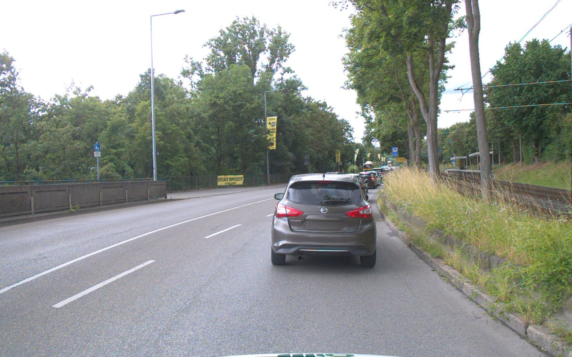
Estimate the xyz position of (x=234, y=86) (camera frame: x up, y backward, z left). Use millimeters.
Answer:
(10345, -58187, 6859)

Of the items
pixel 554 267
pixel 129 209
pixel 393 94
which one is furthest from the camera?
pixel 393 94

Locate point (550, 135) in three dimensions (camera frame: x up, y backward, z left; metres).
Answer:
(3.67, -46.64, -25.21)

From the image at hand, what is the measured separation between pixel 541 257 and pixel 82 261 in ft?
23.4

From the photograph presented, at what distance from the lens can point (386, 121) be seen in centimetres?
5216

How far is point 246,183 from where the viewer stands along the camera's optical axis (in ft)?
164

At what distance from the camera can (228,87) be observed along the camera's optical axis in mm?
59311

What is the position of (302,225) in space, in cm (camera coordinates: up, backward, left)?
(-76, -765, -18)

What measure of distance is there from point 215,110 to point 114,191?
106 ft

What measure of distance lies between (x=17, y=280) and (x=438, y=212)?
7759 millimetres

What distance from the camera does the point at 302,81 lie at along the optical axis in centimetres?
7199

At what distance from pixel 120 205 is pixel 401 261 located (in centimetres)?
1496

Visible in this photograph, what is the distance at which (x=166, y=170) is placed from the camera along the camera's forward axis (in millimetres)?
38252

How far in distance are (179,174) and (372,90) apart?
18.7 meters

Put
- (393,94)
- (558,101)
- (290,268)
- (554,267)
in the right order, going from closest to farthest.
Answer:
1. (554,267)
2. (290,268)
3. (393,94)
4. (558,101)

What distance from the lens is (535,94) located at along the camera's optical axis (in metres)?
47.1

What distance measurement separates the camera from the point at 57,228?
13162 millimetres

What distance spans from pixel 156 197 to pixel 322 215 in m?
18.5

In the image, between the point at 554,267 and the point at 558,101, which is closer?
the point at 554,267

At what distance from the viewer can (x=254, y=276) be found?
747cm

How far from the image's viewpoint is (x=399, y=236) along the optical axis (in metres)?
11.8

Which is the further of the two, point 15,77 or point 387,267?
point 15,77

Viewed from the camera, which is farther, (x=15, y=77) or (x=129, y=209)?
(x=15, y=77)
